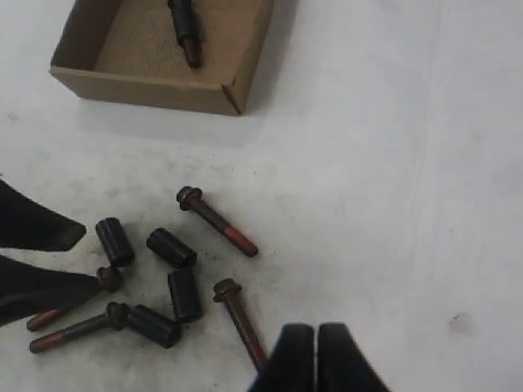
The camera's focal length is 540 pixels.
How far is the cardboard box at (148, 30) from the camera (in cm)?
45.5
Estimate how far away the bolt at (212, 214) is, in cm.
40.2
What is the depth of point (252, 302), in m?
0.375
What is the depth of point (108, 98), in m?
0.456
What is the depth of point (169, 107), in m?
0.447
